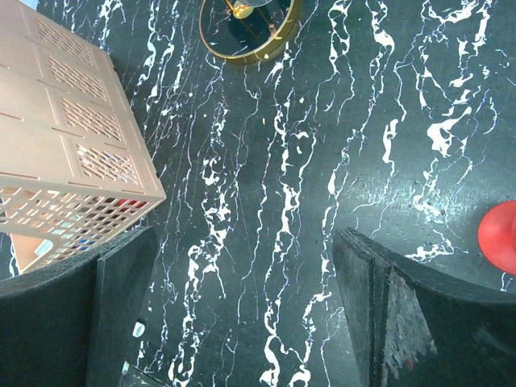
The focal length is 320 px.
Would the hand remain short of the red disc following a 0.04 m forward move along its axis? Yes
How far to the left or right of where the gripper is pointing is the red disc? Right: 0.248 m
